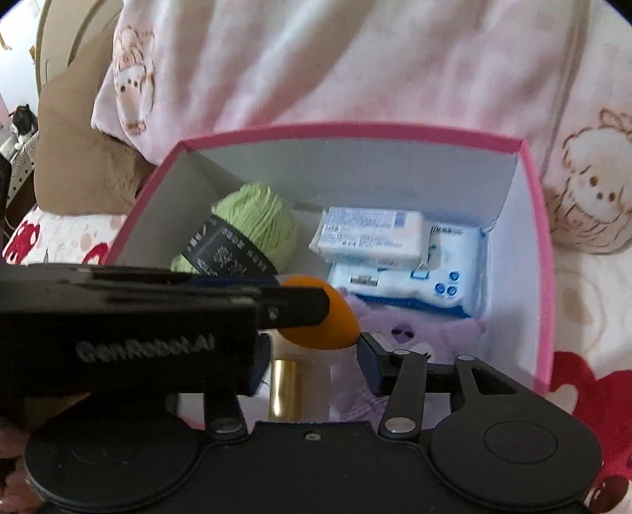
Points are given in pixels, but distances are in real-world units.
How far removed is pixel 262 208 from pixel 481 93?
0.681ft

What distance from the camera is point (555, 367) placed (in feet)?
0.542

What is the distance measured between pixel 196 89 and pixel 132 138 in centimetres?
11.3

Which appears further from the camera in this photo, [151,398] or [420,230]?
[420,230]

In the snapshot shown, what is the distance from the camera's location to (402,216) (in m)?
0.233

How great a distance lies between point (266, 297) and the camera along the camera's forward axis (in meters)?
0.106

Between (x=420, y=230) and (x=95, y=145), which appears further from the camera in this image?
(x=95, y=145)

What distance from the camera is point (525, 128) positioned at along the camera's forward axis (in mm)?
184

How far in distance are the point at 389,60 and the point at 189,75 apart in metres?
0.195

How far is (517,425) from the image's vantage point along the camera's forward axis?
50mm

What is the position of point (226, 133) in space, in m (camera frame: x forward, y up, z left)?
(0.236, 0.130, 0.082)

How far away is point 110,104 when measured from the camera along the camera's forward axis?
10.07 inches

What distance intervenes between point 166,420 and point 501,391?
90 mm

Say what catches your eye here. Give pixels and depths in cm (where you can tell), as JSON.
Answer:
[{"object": "brown pillow", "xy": [79, 158], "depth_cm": 32.6}, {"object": "sponge", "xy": [336, 327], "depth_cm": 12.8}, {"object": "purple plush toy", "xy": [415, 336]}, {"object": "box", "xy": [356, 133]}, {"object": "gold tube", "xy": [284, 388]}]

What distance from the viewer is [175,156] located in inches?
10.03

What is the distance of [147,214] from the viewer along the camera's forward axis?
0.764ft

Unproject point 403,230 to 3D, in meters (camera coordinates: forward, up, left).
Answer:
(0.225, 0.037, -0.068)
